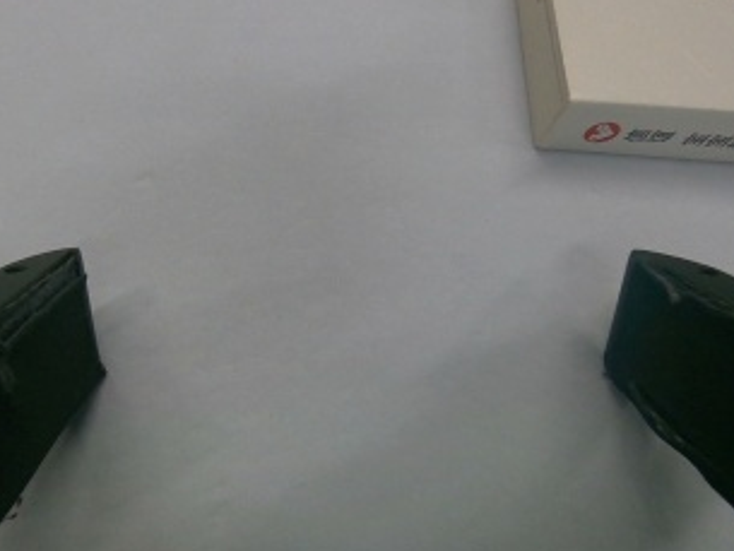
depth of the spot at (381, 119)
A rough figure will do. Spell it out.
One hundred eighteen millimetres

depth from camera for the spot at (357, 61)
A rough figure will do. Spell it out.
One hundred twenty-three millimetres

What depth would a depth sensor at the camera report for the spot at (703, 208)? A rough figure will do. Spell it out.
One hundred seventeen millimetres

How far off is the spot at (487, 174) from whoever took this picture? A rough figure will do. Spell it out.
One hundred fifteen millimetres

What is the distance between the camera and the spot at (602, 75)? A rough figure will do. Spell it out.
One hundred six millimetres

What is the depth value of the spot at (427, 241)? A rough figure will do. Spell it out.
One hundred seven millimetres

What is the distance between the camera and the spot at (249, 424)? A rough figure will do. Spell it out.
Eighty-nine millimetres

